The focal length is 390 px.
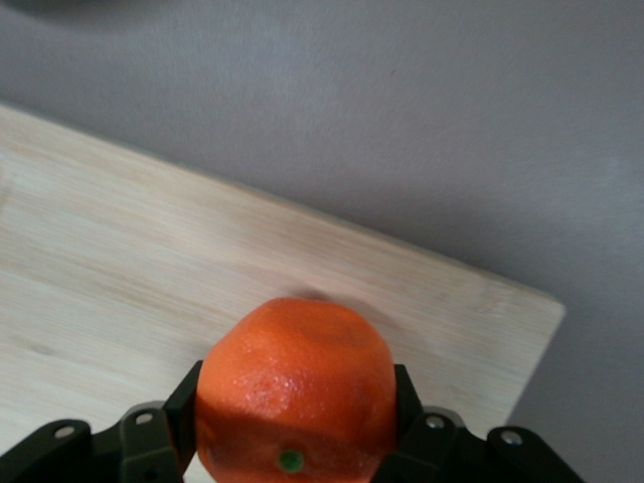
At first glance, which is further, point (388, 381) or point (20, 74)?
point (20, 74)

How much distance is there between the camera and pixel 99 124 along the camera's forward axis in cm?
17.6

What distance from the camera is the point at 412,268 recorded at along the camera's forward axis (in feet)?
0.558

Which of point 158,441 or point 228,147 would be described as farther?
point 228,147

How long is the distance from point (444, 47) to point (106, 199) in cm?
16.0

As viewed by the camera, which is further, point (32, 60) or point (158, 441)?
point (32, 60)

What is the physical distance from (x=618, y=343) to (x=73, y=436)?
226 mm

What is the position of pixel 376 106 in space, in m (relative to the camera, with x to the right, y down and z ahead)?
(0.022, -0.061, 0.169)

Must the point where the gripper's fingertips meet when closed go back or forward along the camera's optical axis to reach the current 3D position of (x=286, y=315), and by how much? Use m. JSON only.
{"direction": "back", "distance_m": 0.024}

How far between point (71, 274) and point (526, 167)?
0.213m

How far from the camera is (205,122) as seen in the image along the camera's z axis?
6.84 inches

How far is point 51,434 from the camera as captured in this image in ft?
0.333

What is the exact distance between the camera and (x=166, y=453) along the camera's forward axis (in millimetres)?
91

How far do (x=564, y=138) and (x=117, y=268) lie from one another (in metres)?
0.208

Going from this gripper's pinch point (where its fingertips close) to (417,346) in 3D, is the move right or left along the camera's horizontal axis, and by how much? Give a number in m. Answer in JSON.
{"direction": "right", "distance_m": 0.052}

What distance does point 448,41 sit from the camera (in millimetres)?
162

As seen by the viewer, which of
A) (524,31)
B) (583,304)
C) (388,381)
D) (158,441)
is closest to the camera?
(158,441)

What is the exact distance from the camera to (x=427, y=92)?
16.7 cm

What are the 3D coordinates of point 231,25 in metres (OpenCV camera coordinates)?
(-0.040, -0.094, 0.164)

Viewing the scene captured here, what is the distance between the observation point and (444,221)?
7.03 inches

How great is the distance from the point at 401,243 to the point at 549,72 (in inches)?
3.71

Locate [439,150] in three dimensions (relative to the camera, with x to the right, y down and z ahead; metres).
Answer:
(0.050, -0.042, 0.172)

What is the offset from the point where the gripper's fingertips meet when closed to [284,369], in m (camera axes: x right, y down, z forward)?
(-0.002, -0.024, -0.045)

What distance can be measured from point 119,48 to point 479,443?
20.4cm

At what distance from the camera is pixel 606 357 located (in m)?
0.190

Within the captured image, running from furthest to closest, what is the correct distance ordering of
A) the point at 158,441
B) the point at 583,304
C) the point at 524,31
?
1. the point at 583,304
2. the point at 524,31
3. the point at 158,441

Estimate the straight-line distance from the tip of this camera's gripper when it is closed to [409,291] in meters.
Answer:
0.064
